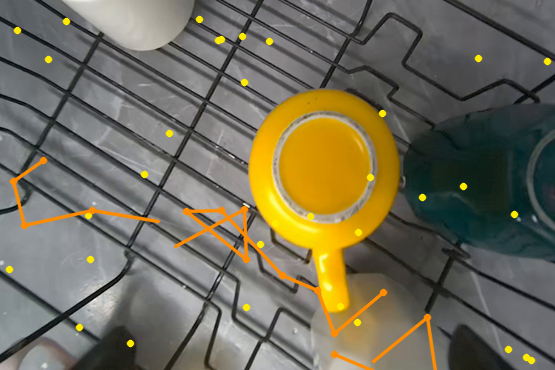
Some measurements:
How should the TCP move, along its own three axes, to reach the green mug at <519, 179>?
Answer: 10.4 centimeters right, 0.9 centimeters up, 6.9 centimeters forward.
